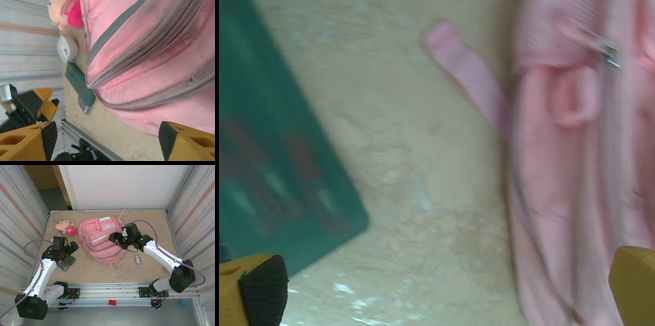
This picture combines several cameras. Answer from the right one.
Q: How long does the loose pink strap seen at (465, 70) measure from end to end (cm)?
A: Roughly 8.3 centimetres.
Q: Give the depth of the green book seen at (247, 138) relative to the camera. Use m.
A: Roughly 0.178 metres.
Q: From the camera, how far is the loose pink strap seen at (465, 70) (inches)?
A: Roughly 9.9 inches.
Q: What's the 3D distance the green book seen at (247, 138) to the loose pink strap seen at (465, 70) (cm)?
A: Roughly 15.3 centimetres.
